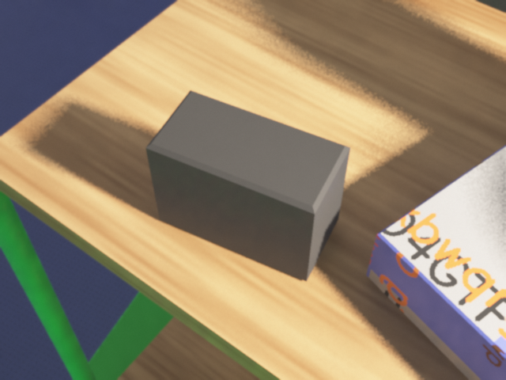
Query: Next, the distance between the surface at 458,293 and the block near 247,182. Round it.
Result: 3 inches
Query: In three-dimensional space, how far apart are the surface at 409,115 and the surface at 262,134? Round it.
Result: 4 inches
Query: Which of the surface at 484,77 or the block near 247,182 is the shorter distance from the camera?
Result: The block near 247,182
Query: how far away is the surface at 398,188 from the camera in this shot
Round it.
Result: 10 inches
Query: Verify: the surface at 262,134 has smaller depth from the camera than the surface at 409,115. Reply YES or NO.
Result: YES
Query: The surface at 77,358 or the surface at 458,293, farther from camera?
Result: The surface at 77,358
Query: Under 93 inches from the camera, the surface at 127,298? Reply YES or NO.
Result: YES
